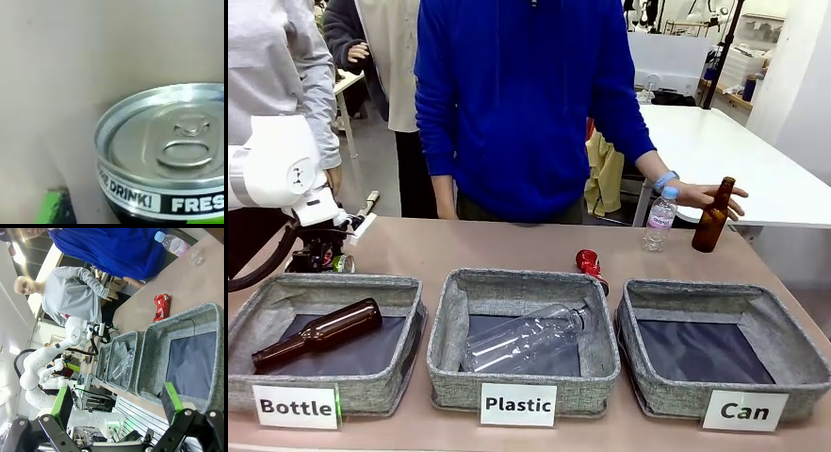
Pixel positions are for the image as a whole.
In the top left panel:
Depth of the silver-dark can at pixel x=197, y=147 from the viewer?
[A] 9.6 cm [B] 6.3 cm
[A]
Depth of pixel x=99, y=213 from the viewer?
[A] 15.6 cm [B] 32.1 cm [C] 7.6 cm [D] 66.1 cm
[A]
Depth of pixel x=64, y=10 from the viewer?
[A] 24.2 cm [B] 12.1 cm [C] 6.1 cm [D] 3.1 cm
[B]
